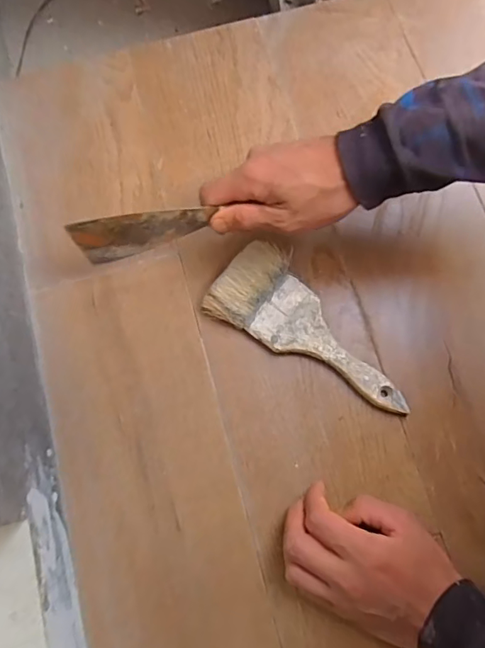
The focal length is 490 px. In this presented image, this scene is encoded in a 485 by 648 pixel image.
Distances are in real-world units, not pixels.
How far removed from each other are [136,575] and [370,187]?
35.9 centimetres

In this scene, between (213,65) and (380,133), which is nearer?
(380,133)

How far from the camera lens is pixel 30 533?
36.9cm

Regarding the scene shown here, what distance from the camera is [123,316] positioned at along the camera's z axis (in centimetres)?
46.5

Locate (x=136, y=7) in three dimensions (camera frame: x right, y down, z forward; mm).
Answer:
(-144, -433, 649)

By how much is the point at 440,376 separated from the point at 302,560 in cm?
19.8

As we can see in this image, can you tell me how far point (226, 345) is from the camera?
0.45 meters

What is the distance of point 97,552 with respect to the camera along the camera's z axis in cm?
42.1

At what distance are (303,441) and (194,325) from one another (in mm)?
142

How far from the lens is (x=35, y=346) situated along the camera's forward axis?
46.0 centimetres

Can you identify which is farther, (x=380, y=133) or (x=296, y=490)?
(x=296, y=490)

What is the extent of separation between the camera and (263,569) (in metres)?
0.41

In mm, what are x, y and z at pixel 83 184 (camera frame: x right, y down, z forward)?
(-164, -145, 500)

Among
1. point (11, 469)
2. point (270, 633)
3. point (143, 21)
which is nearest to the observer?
point (11, 469)

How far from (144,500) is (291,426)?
0.462ft

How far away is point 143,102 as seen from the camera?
1.699 ft

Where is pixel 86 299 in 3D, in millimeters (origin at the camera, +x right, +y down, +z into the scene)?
(-149, -25, 470)

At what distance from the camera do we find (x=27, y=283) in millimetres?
474

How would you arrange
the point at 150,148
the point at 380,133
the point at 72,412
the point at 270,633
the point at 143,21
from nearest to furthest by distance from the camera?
1. the point at 380,133
2. the point at 270,633
3. the point at 72,412
4. the point at 150,148
5. the point at 143,21

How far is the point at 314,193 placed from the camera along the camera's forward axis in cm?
35.0

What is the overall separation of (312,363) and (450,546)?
188mm

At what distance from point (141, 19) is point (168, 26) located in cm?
3.8

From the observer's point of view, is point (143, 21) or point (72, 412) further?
point (143, 21)
